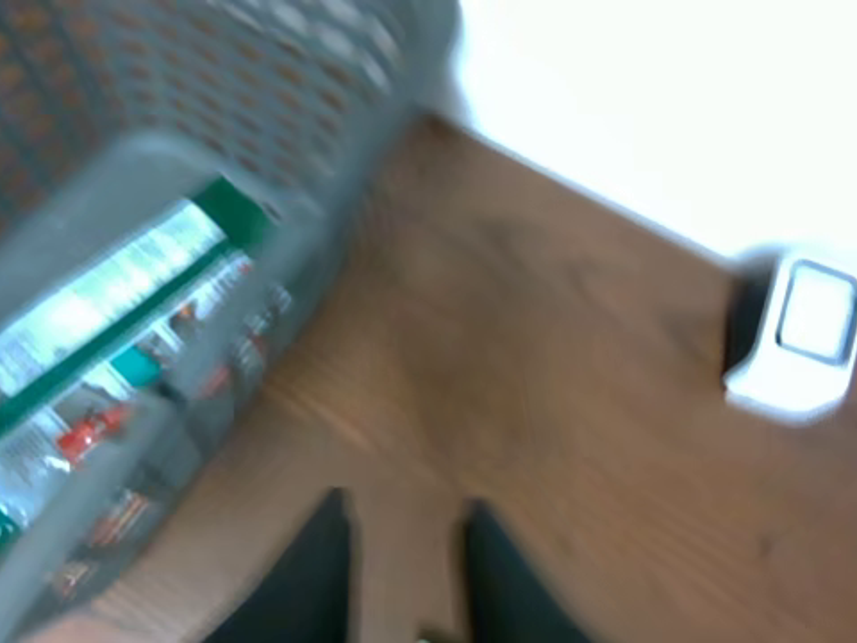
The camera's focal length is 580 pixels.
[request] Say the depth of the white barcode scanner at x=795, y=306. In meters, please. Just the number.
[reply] 0.513
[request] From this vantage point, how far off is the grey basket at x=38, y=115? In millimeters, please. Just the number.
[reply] 420
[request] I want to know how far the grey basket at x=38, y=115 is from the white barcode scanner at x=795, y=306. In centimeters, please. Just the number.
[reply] 63.8
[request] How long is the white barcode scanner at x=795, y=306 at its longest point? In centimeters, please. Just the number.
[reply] 15.3
